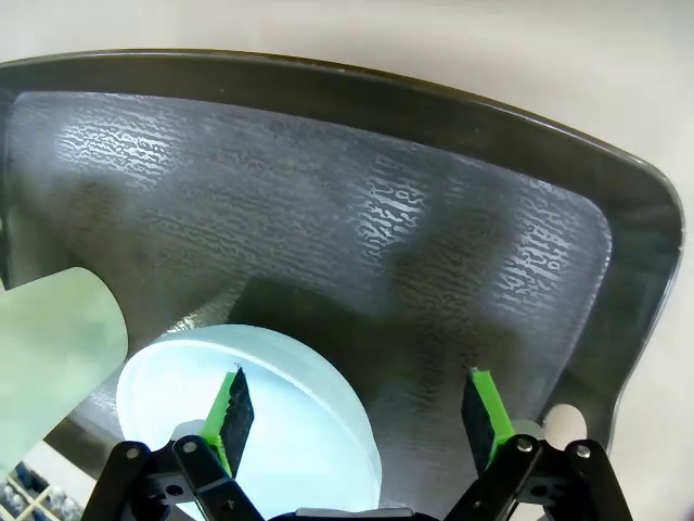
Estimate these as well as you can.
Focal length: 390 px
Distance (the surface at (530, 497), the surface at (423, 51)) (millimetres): 149
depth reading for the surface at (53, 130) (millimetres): 169
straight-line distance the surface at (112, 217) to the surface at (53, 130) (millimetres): 71
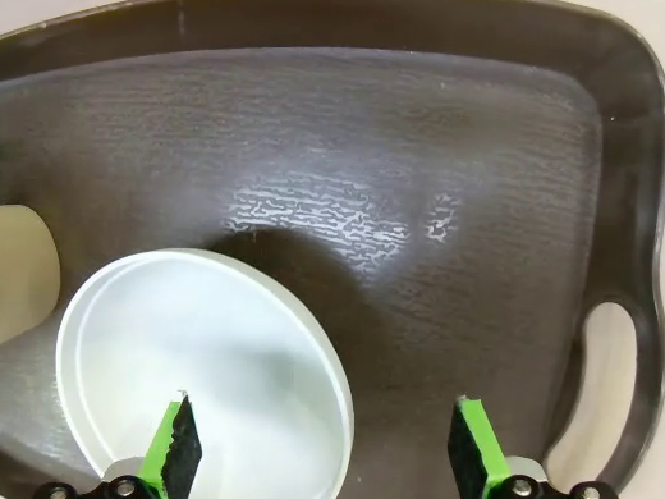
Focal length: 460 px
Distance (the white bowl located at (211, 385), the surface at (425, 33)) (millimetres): 155
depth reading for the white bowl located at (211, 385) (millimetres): 173
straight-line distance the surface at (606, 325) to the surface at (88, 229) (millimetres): 233
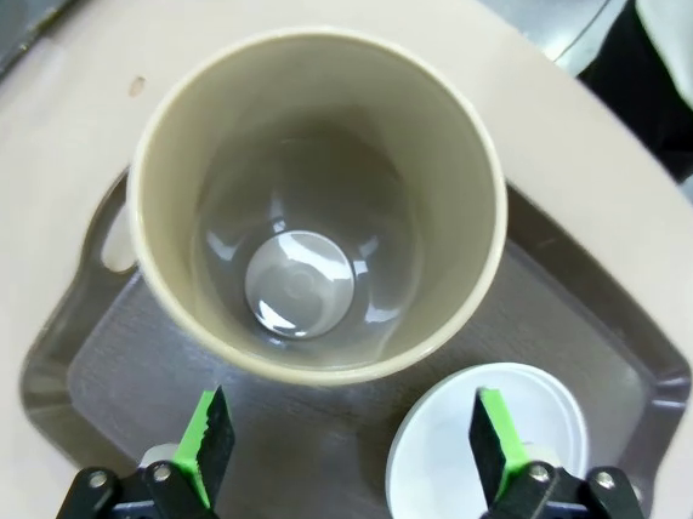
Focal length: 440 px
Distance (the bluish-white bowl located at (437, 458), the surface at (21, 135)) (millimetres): 338
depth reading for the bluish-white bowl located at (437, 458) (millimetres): 202
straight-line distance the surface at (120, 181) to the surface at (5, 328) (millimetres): 129
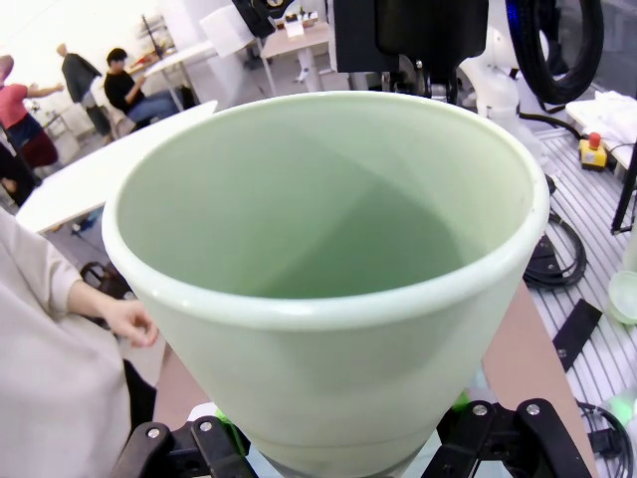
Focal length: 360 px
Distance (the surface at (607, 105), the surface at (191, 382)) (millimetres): 1335
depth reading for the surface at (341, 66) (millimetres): 171
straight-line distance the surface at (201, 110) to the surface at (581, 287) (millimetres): 1502
